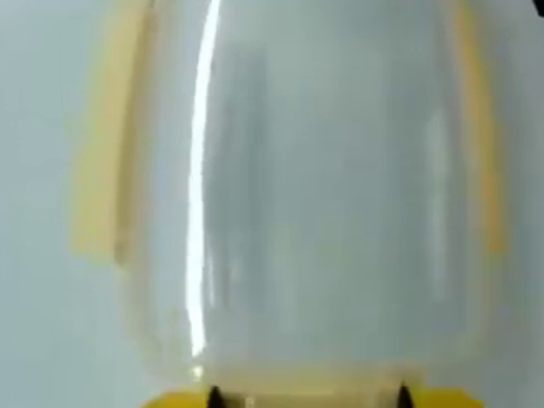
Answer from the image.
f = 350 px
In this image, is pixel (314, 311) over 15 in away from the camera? nope
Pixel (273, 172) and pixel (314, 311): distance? approx. 3.3 in
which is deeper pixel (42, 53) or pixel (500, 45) pixel (42, 53)
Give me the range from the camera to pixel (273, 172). approx. 8.0 in
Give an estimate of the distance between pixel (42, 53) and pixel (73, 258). approx. 7.3 in
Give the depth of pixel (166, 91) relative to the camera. approx. 8.5 in
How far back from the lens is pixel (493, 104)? approx. 7.7 in
